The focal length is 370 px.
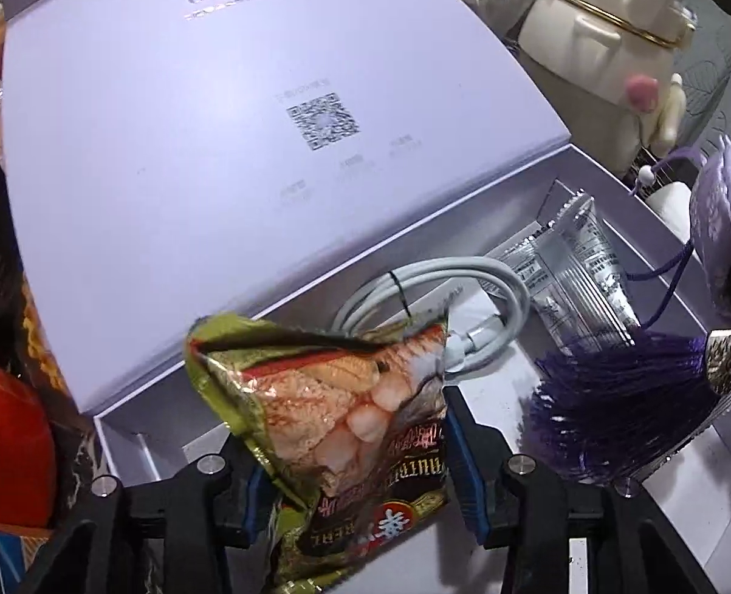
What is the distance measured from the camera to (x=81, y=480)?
11.8 centimetres

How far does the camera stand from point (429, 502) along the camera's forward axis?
0.316 feet

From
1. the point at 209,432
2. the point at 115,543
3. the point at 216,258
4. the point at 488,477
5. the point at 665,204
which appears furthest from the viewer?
the point at 665,204

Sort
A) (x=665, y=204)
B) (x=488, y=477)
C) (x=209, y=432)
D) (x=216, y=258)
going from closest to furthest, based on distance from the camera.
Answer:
(x=488, y=477) < (x=216, y=258) < (x=209, y=432) < (x=665, y=204)

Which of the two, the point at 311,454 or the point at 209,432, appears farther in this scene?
the point at 209,432

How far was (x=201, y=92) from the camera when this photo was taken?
0.099m

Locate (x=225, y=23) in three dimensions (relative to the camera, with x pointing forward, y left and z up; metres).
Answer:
(0.105, 0.052, 0.102)

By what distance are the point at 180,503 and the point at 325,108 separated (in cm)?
11.6

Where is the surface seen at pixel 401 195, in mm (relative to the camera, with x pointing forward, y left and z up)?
(111, -11, 31)

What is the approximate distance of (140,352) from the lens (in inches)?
3.37

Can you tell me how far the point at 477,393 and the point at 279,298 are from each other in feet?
0.295

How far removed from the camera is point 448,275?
12.1 cm

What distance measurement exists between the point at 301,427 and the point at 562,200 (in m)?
0.150

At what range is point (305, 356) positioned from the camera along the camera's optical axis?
0.078 meters

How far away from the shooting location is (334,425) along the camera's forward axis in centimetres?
7.2

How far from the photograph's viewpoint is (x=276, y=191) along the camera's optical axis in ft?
0.332

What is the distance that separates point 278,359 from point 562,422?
10.2 centimetres

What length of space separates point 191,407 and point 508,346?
12.7cm

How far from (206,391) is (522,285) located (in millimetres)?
112

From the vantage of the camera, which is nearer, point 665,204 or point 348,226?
point 348,226

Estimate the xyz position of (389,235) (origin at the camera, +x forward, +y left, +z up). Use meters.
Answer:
(0.109, -0.007, 0.018)

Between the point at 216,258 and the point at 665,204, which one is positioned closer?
the point at 216,258

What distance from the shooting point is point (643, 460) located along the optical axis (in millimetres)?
96
